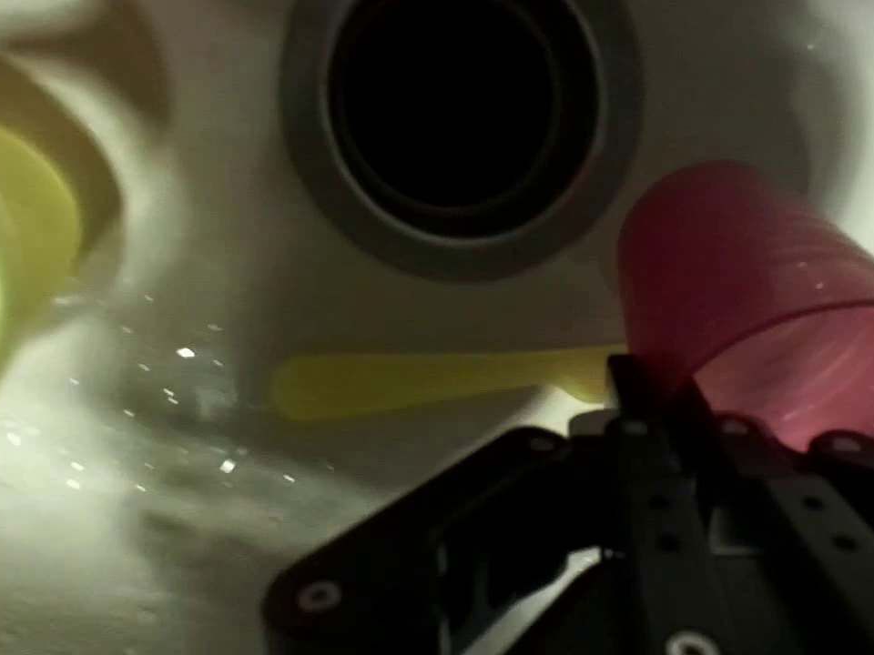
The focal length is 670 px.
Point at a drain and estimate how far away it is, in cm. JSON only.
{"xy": [462, 74], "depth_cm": 21.1}
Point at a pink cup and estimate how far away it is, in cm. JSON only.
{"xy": [768, 312], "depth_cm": 12.9}
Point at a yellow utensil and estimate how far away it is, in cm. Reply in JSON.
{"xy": [328, 385], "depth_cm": 21.9}
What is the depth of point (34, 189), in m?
0.160
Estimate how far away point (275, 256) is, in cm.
20.3
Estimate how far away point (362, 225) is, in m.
0.208
